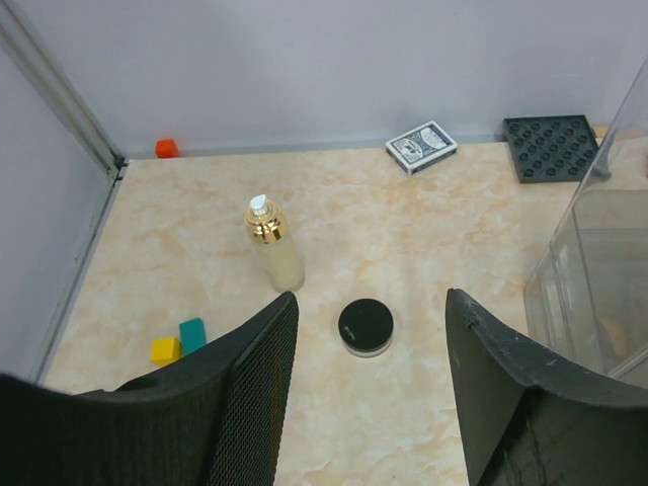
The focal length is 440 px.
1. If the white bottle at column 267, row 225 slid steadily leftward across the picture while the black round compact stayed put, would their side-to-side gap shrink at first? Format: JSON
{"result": "no"}
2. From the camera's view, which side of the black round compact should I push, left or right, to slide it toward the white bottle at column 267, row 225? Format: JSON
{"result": "right"}
